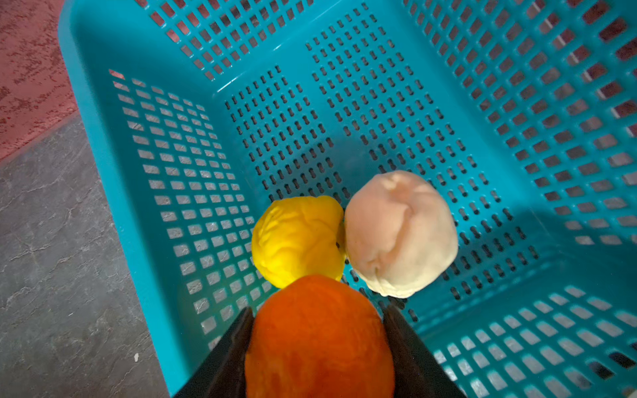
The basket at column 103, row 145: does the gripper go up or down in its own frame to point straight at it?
You'd move up.
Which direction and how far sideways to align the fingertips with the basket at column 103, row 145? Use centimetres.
Just about 11.8 centimetres to the left.
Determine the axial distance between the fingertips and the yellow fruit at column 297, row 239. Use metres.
Something like 0.050 metres.
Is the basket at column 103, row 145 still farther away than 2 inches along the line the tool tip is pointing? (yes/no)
yes
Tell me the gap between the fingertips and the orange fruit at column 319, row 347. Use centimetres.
2.7 centimetres away.
